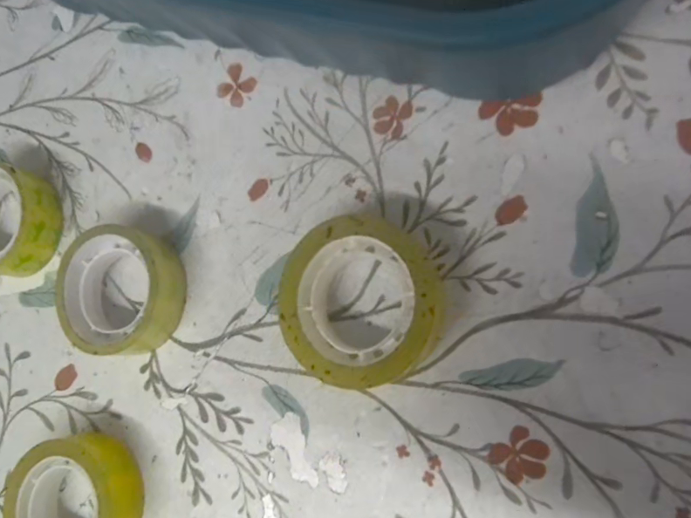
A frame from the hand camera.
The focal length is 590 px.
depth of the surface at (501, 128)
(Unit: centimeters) Estimated at 18.3cm.
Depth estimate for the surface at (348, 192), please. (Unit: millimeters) I'd say 195mm.
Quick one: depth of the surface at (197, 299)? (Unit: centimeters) Somewhere near 20.6cm.
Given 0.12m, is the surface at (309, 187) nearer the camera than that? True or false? false
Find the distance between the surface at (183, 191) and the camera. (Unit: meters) 0.213m.
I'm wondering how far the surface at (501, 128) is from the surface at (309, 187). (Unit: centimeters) Just about 6.3cm.
